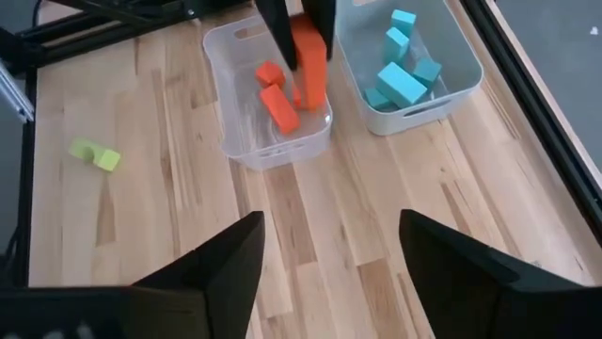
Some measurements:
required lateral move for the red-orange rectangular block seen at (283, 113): Left.
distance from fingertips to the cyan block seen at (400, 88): 32.8 cm.
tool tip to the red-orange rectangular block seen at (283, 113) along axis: 32.2 cm.
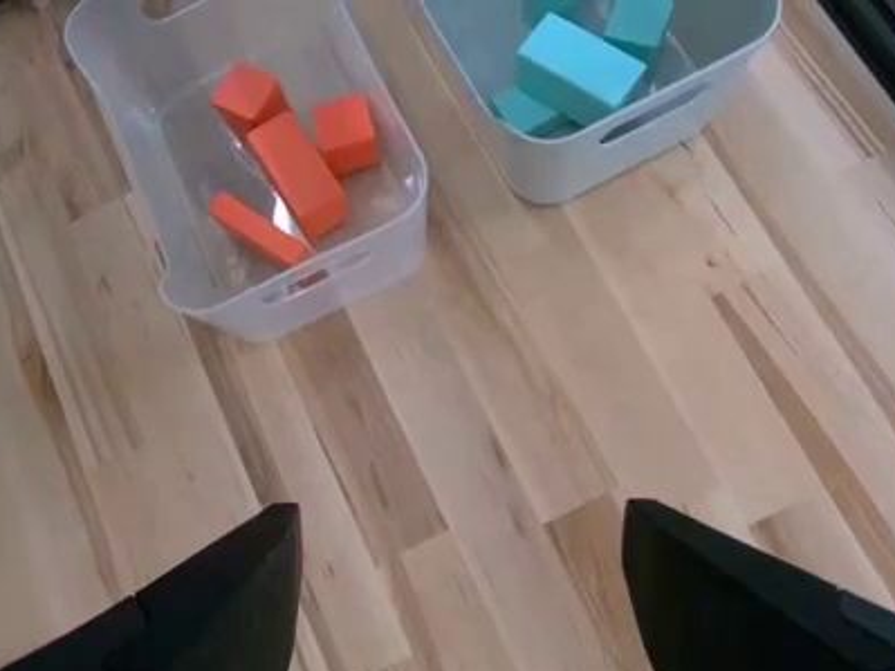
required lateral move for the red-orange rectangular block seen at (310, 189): Left.
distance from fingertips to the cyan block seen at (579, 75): 33.5 cm.
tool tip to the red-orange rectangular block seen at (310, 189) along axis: 31.8 cm.
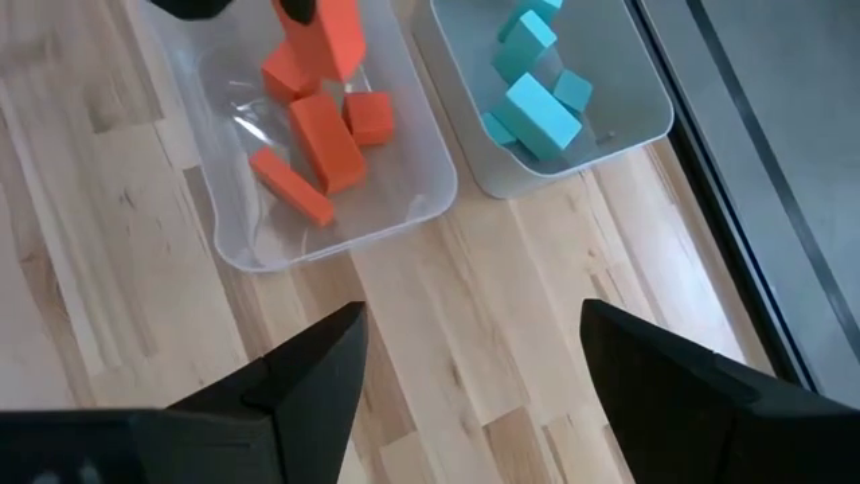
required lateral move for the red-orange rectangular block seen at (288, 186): Left.
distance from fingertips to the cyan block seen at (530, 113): 25.3 cm.
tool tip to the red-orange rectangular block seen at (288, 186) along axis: 18.5 cm.
